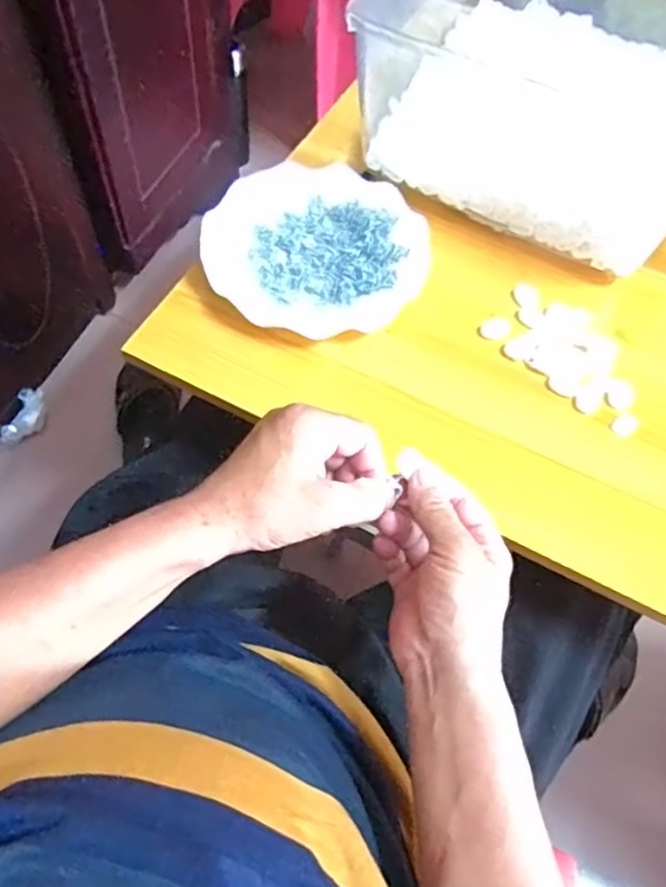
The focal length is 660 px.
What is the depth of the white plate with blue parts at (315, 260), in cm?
55.5
